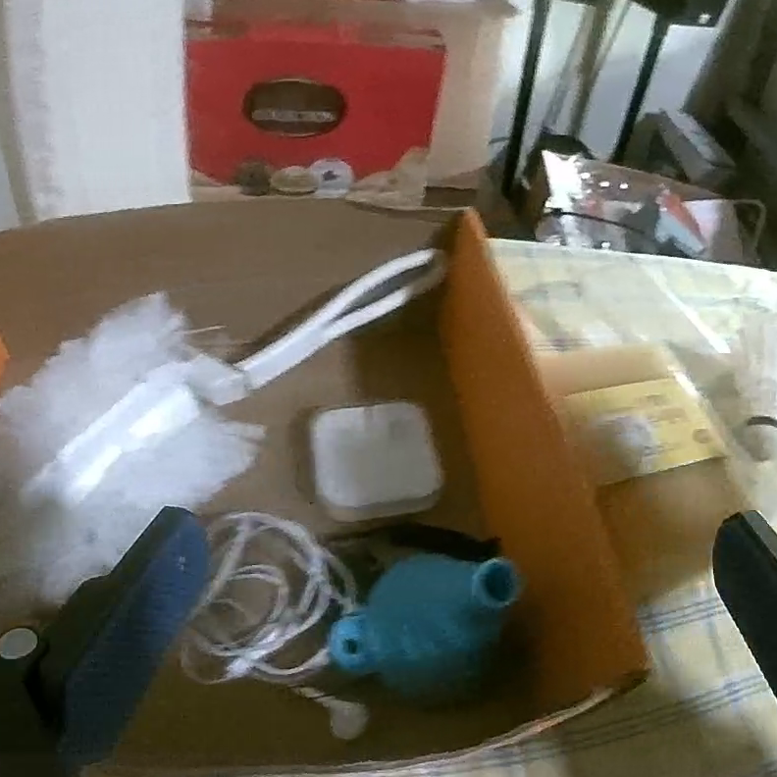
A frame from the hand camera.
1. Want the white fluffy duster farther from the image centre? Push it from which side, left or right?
Right
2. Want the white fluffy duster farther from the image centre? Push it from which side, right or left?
Right
